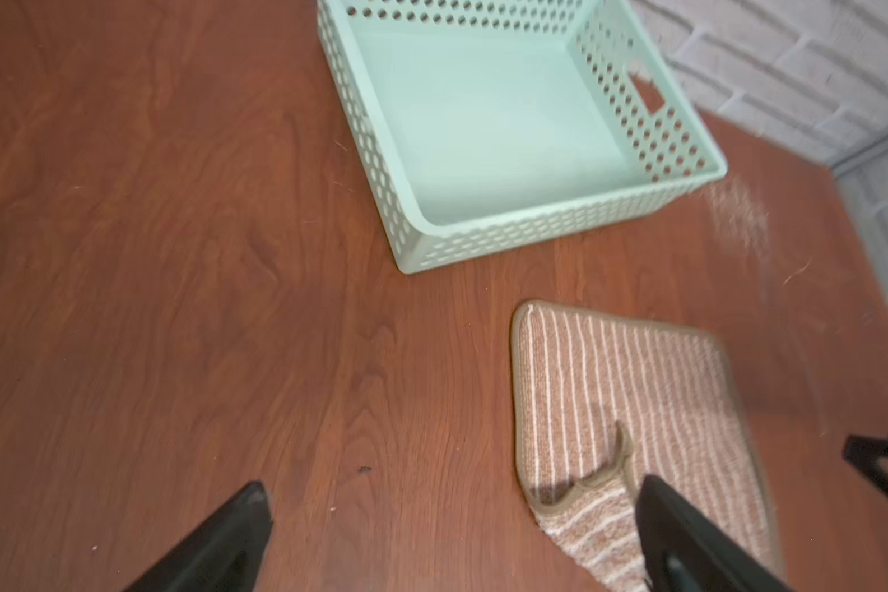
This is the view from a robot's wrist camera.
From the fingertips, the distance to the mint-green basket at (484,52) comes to 41.7cm.
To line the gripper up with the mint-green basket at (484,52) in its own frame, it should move 3.0cm to the right and 10.3cm up.
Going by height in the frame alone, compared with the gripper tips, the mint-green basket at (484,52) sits higher.
